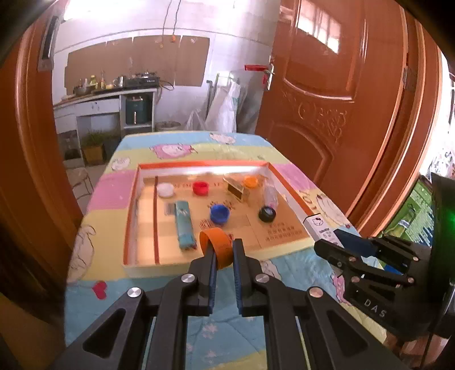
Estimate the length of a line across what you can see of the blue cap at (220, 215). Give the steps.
Actual size: about 3.2 cm
Edges: (209, 215), (229, 215)
Size in pixels = 229 - 209 = 20 px
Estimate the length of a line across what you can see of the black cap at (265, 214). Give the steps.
Actual size: about 3.0 cm
Edges: (258, 211), (274, 218)
Size in pixels = sqrt((274 - 258)^2 + (218 - 211)^2) = 17 px
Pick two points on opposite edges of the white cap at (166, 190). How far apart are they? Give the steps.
Actual size: about 3.1 cm
Edges: (156, 190), (174, 190)
Size in pixels = 174 - 156 = 18 px
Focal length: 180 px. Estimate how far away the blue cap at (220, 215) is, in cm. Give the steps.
Depth = focal length * actual size / size in pixels = 180 * 3.2 / 20 = 28.8 cm
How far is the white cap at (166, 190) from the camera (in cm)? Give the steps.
Depth = focal length * actual size / size in pixels = 180 * 3.1 / 18 = 31.0 cm
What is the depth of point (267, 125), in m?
1.011
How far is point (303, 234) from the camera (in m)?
0.283
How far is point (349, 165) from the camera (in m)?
0.543
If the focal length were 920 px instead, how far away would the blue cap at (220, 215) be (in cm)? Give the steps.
Depth = focal length * actual size / size in pixels = 920 * 3.2 / 20 = 147.2 cm
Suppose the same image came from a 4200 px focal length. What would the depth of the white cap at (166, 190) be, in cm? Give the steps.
Depth = focal length * actual size / size in pixels = 4200 * 3.1 / 18 = 723.3 cm
